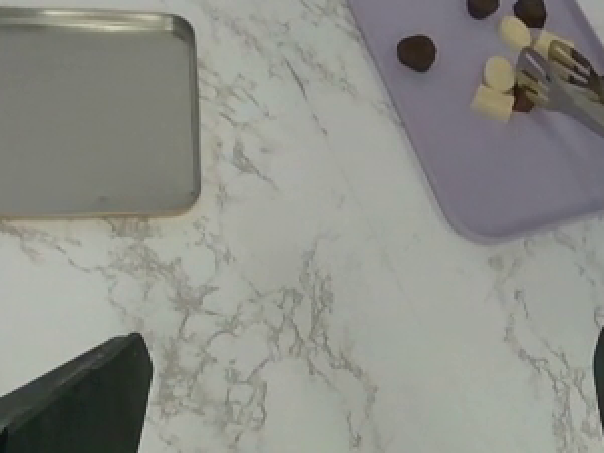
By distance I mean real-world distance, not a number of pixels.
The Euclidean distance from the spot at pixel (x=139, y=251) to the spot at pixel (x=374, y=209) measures 17.9 centimeters.
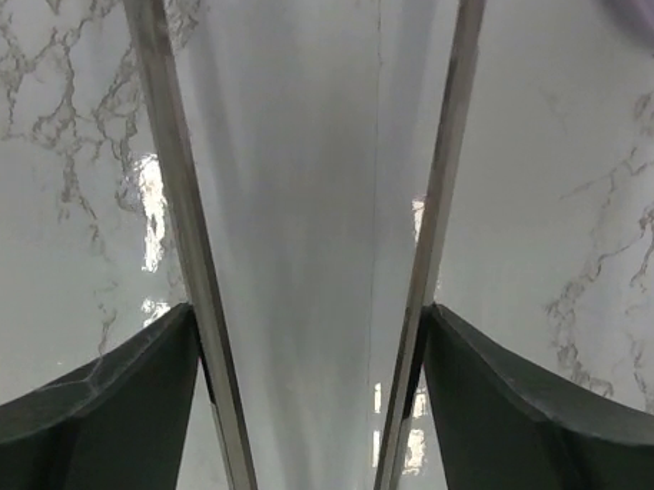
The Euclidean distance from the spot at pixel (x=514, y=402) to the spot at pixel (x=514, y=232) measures 9.1 centimeters.
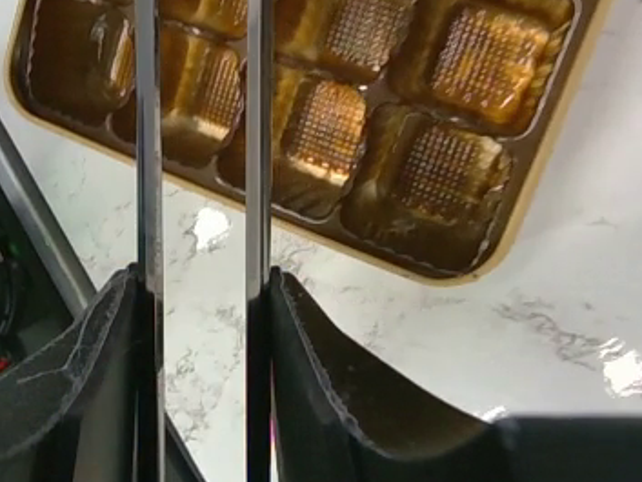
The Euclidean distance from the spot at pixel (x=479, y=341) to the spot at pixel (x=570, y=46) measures 11.2 centimeters.
